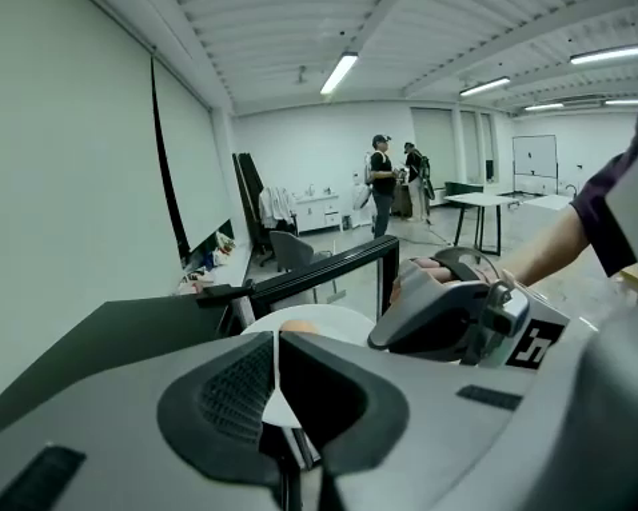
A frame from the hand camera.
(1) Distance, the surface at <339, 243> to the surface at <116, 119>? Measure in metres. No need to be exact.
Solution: 3.4
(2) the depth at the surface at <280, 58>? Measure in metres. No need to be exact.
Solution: 2.0
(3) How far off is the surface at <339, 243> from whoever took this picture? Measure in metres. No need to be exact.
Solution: 3.7
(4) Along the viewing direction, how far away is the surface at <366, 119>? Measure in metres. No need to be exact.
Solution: 4.0
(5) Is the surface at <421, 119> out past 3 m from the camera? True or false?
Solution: True
